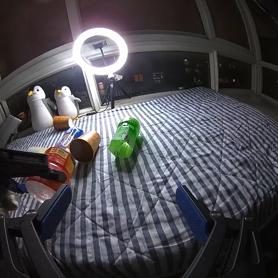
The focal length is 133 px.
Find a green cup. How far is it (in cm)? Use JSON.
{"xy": [124, 139], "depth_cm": 31.0}
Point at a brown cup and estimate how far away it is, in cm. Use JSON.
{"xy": [85, 147], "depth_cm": 33.2}
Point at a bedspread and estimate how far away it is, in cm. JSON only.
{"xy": [186, 139], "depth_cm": 34.9}
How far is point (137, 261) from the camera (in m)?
0.140
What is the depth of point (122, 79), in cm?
73.0
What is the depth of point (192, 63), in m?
0.692
